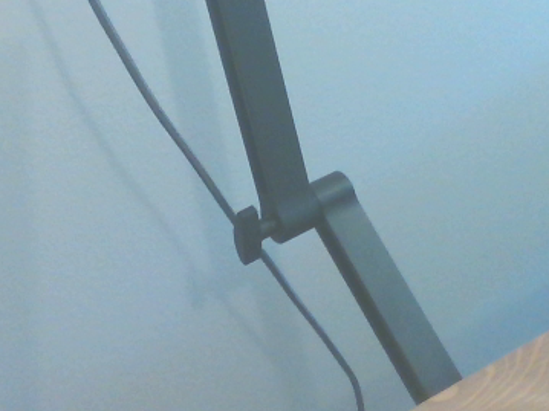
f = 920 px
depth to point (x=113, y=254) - 72.2 cm
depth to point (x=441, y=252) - 94.1 cm
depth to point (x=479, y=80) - 86.0 cm
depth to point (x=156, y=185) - 71.7 cm
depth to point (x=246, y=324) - 83.3 cm
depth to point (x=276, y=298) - 84.0 cm
